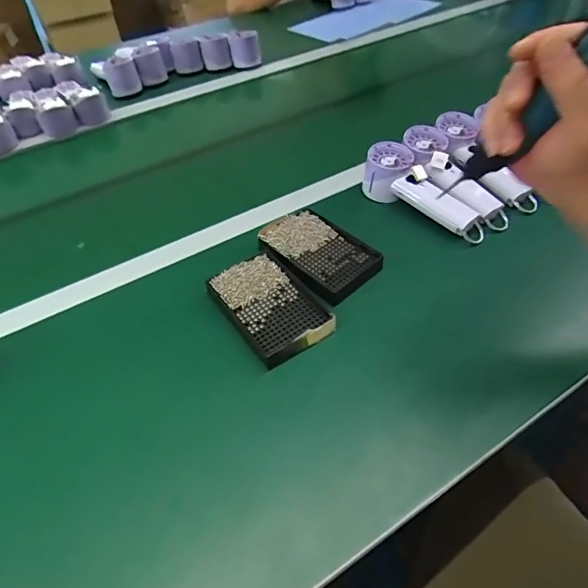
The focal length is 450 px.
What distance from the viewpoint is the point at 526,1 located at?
1.344 metres

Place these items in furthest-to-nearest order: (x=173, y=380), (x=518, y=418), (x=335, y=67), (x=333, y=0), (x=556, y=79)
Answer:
(x=333, y=0), (x=335, y=67), (x=173, y=380), (x=518, y=418), (x=556, y=79)

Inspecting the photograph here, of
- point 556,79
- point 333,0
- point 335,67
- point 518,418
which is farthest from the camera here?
point 333,0

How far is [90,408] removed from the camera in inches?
20.44

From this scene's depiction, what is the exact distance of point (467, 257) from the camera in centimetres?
55.9

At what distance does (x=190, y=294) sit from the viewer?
1.751ft

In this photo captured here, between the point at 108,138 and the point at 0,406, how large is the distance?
2.123ft

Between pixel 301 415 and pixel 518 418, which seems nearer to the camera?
pixel 518 418

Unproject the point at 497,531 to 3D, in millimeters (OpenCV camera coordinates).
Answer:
(220, 257, 483)

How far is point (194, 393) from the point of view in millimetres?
546

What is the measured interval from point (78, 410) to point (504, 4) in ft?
5.065

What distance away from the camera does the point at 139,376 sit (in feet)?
1.748

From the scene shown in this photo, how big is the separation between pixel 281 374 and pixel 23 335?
0.294 m

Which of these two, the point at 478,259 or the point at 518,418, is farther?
the point at 478,259

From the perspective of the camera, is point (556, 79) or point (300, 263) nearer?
point (556, 79)

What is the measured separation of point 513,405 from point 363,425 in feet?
0.550

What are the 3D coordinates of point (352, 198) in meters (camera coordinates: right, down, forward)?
(0.086, -0.141, 0.657)

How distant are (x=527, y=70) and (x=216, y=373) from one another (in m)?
0.429

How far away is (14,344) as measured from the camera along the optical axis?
1.620 feet

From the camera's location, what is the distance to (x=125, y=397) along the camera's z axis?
0.532 metres

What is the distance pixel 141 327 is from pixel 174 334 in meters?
0.038

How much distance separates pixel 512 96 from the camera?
307 mm

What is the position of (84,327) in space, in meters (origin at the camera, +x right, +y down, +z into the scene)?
(-0.240, 0.039, 0.511)
